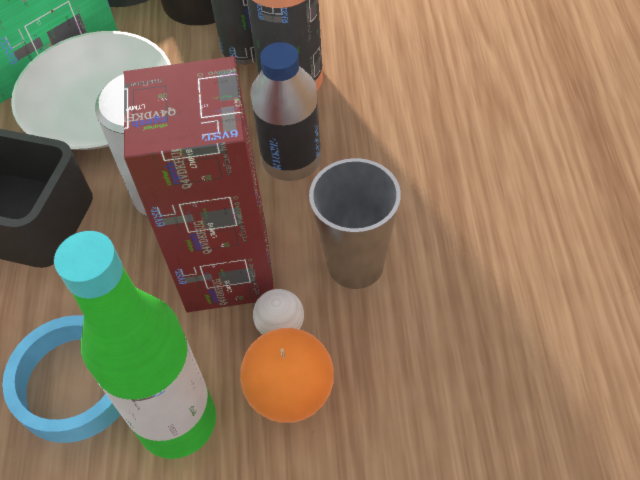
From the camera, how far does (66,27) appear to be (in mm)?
769

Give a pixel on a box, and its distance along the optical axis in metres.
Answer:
(198,180), 0.493 metres

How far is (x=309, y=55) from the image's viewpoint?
0.715 meters

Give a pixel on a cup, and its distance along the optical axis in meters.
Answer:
(355, 206), 0.622 meters

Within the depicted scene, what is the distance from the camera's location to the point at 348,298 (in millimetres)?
632

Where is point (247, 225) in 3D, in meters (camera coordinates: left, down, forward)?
(0.051, -0.010, 0.541)

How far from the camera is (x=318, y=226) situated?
573 millimetres

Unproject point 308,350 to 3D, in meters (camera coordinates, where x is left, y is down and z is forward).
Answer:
(0.008, 0.077, 0.544)

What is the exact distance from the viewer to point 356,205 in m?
0.621

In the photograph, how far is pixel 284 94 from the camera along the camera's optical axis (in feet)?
2.034

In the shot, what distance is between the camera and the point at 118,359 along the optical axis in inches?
17.23

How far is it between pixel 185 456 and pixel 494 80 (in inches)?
17.90

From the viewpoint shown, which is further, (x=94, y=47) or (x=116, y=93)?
(x=94, y=47)

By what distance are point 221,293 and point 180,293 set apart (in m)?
0.032

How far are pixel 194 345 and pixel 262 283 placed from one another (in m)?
0.074

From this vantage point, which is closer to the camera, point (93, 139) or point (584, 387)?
point (584, 387)

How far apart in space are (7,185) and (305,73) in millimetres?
296

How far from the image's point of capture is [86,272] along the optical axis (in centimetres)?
38.3

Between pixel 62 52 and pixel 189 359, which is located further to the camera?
pixel 62 52
